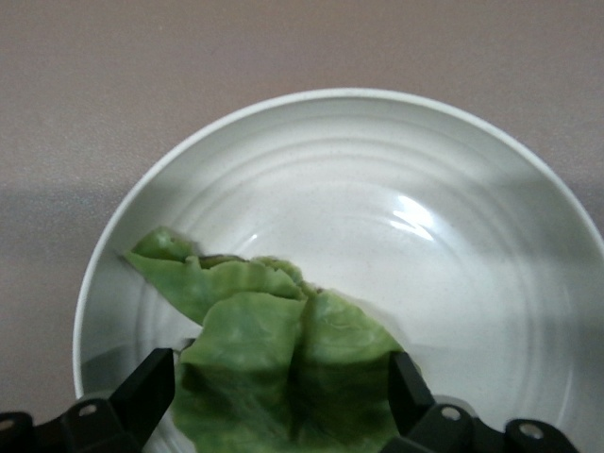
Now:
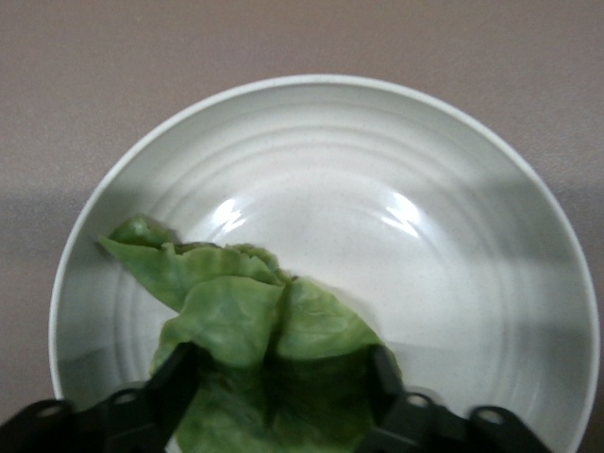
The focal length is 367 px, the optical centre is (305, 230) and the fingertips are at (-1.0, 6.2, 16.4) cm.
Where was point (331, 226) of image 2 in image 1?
[356, 238]
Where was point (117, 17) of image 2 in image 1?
[139, 26]
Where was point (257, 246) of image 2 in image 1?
[281, 259]
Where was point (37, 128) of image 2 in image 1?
[57, 138]
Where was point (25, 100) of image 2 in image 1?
[45, 109]
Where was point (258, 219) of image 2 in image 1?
[282, 231]
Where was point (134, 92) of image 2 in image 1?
[156, 101]
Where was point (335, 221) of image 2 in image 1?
[360, 233]
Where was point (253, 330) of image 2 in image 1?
[275, 345]
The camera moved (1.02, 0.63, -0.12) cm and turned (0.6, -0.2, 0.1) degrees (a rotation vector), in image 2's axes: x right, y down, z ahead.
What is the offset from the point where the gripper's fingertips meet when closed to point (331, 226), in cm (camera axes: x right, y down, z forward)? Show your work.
Match in image 1: (356, 238)
Lens distortion: small
With the camera's turn undone = (356, 238) rotated by (-0.6, 0.2, -0.1) degrees = (357, 242)
Shift in x = 357 − 331 = 26 px
Pixels from centre = 357 − 305 = 52 px
Depth = (focal length × move right − pixels from centre × move ahead) / shift = (367 × 1.02 − 52 × (-0.12)) / 26 = (374.34 − (-6.24)) / 26 = 380.58 / 26 = 14.6 cm
Right of the camera = (x − centre x) × depth / focal length = (331 − 305) × 14.6 / 367 = 1.0 cm
Down from the camera = (y − centre y) × depth / focal length = (226 − 230) × 14.6 / 367 = -0.2 cm
From the fingertips = (right, down, depth) − fingertips = (1.0, -0.2, 14.6) − (-1.0, 6.2, 16.4) = (2.0, -6.4, -1.8) cm
Would the fingertips close on that exact spot? no
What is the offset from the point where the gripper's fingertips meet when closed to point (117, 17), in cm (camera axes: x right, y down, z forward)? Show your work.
Match in image 1: (139, 26)
Lens distortion: small
With the camera's turn undone = (139, 26) rotated by (-0.6, 0.2, -0.1) degrees = (141, 32)
Shift in x = 141 − 117 = 24 px
Pixels from centre = 141 − 305 = -164 px
Depth = (focal length × move right − pixels from centre × move ahead) / shift = (367 × 1.02 − (-164) × (-0.12)) / 24 = (374.34 − 19.68) / 24 = 354.66 / 24 = 14.8 cm
Right of the camera ≈ -7.7 cm
Down from the camera ≈ -8.7 cm
From the fingertips = (right, down, depth) − fingertips = (-7.7, -8.7, 14.8) − (-1.0, 6.2, 16.4) = (-6.7, -14.9, -1.6) cm
Would the fingertips close on that exact spot? no
